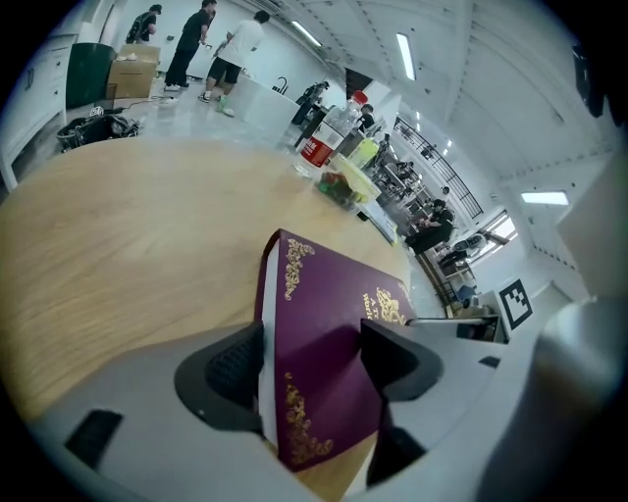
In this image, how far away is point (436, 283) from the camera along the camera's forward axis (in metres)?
2.628

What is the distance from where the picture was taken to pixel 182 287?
8.6cm

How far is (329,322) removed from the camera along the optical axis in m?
0.101

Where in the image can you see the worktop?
(129, 245)

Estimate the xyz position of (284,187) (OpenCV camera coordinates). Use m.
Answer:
(-0.051, -0.109, 0.252)

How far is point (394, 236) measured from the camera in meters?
0.488

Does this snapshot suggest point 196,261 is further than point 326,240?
No

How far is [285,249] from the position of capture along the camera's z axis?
0.368 feet

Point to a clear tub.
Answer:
(343, 186)

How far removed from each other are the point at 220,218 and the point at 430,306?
116.84 inches

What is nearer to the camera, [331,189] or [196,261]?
[196,261]

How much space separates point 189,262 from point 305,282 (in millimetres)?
96

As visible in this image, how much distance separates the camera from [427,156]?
5152 millimetres

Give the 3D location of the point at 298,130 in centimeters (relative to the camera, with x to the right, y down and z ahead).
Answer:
(-35.8, -305.8, 323.8)

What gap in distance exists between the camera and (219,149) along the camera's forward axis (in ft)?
0.664

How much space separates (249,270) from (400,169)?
5595 millimetres

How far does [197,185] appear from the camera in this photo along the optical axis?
143 mm

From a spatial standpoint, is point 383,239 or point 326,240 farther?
point 383,239

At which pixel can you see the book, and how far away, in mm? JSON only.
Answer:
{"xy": [329, 323], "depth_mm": 101}

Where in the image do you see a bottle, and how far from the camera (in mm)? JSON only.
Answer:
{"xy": [319, 143], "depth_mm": 278}

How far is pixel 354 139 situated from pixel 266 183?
6.249 ft
